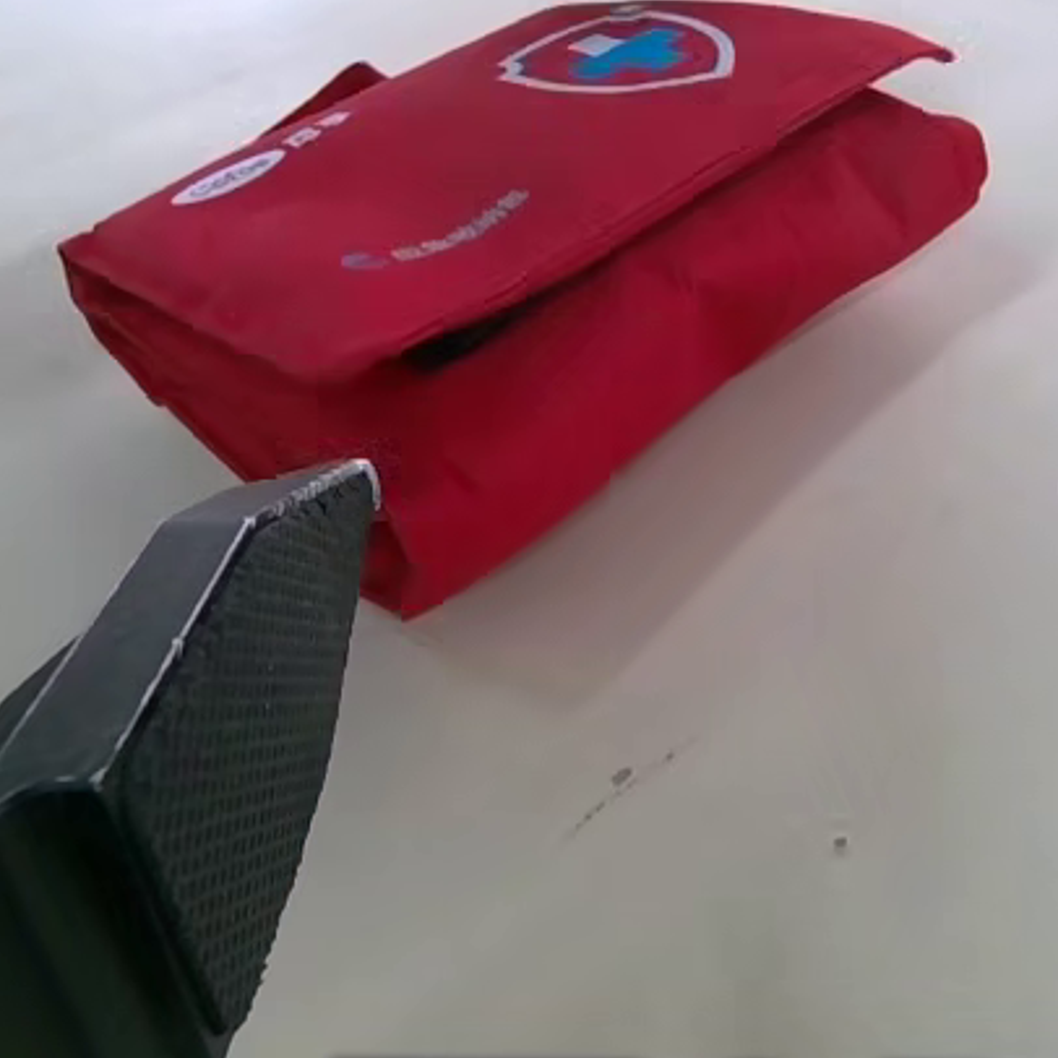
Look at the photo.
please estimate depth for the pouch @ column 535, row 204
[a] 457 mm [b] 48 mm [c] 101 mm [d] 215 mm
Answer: d
